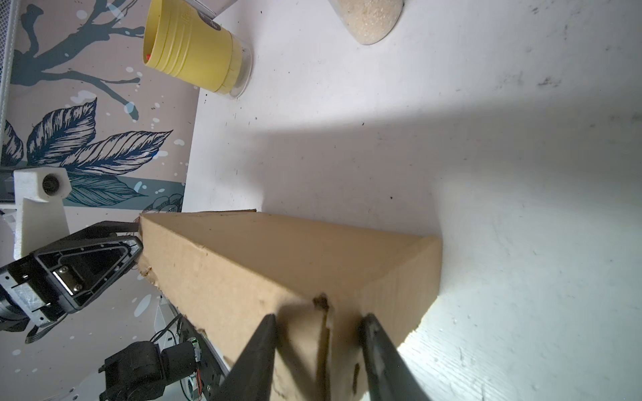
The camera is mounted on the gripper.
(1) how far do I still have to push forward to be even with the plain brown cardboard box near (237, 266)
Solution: 0.024 metres
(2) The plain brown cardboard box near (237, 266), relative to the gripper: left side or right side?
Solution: Left
